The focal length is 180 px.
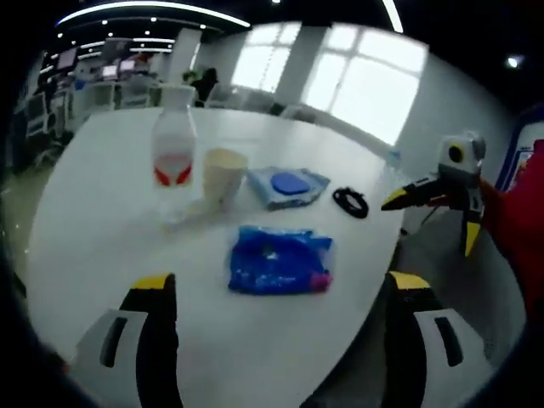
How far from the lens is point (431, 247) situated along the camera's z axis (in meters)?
0.27

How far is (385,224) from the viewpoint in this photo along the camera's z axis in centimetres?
42.5

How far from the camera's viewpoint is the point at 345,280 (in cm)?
23.3

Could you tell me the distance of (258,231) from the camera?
0.655 ft

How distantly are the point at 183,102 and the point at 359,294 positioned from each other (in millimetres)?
331

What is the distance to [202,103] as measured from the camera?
232.1 centimetres

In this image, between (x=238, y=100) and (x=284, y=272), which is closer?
(x=284, y=272)

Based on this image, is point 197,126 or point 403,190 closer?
point 403,190

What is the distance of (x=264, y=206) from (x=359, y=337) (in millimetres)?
263

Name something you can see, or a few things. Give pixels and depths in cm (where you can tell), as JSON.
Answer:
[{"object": "white table", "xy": [102, 221]}, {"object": "clear plastic bottle", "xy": [172, 153]}, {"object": "coiled black cable", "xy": [350, 201]}, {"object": "clear pouch", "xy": [287, 185]}, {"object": "cream paper cup", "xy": [223, 174], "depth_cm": 23.3}, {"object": "blue wrapped packet", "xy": [278, 261], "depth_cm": 20.6}]

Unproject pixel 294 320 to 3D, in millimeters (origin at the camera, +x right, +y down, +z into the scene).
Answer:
(17, 132, 166)

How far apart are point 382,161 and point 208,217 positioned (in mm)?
1753

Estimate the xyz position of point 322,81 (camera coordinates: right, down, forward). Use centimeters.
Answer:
(72.1, -197.4, 248.3)

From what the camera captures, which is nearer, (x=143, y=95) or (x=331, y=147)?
(x=331, y=147)

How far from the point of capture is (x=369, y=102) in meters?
2.11

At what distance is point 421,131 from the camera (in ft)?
5.53

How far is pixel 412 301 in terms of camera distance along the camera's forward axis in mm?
61

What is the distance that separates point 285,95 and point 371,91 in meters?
1.58
